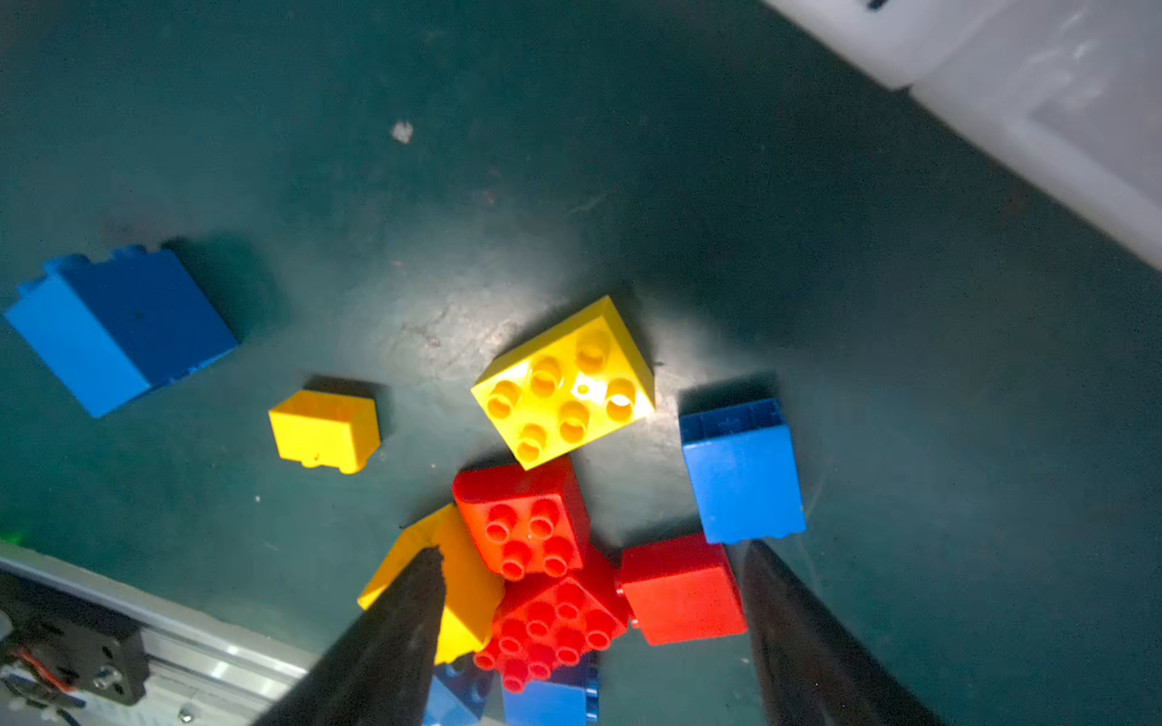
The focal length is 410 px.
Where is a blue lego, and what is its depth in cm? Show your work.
Position in the image: (736, 442)
Edge pixels: (692, 484), (795, 463)
Size in pixels = sqrt((795 - 692)**2 + (484 - 463)**2) = 105 px
Physical size ~ 3.2 cm
Distance from the camera = focal length * physical size / size in pixels = 410 * 3.2 / 105 = 12.5 cm
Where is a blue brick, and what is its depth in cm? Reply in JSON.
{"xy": [558, 702], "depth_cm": 18.1}
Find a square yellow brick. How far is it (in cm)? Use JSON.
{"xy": [324, 427], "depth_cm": 14.5}
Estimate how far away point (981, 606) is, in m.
0.152
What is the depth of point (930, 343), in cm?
12.3
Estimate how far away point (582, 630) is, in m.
0.160
